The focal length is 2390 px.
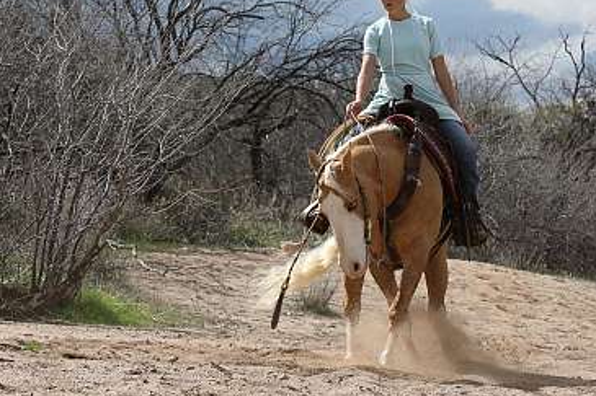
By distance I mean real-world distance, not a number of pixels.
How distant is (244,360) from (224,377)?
1569 mm

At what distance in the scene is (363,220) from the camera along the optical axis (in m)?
15.5

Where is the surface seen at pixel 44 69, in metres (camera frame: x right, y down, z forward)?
(-2.50, -1.28, 23.61)

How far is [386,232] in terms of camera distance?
15.9 meters

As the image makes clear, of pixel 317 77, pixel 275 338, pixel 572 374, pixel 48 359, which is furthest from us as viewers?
pixel 317 77

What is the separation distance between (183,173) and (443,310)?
75.0 feet

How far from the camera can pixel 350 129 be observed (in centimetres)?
1710

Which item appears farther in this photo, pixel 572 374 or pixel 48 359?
pixel 572 374

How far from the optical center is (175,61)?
2717 cm

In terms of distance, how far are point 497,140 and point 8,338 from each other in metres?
28.7

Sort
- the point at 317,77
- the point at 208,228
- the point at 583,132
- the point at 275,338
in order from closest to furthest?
1. the point at 275,338
2. the point at 208,228
3. the point at 317,77
4. the point at 583,132

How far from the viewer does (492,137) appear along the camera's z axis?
43634 mm

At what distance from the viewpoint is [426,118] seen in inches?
656

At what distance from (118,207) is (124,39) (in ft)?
30.0

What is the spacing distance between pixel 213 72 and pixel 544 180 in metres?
6.37

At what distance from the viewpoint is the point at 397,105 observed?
16577 millimetres

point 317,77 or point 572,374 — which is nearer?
point 572,374

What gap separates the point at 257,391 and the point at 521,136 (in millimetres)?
32098

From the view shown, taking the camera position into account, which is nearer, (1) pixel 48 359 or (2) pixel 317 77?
(1) pixel 48 359

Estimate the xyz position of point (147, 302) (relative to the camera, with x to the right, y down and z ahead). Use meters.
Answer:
(-1.52, 1.06, 24.17)

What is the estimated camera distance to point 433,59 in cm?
1691

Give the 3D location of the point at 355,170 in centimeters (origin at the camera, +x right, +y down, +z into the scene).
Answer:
(37, -18, 1550)

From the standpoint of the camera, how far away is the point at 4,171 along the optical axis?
20.4 metres
